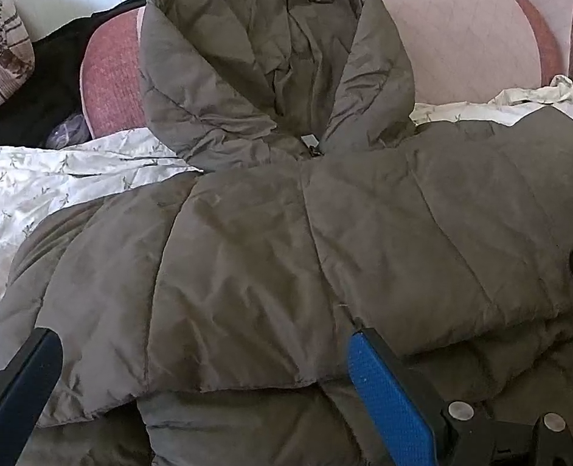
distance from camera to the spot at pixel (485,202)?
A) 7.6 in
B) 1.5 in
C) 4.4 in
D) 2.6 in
A
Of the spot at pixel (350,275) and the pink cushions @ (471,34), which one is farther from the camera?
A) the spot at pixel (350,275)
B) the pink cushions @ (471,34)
B
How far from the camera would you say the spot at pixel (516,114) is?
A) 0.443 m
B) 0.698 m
A
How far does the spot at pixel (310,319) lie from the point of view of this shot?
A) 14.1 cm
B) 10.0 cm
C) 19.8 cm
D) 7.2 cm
A
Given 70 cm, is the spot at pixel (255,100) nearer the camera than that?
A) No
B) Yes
B
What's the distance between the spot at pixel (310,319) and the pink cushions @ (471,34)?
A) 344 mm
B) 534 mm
B
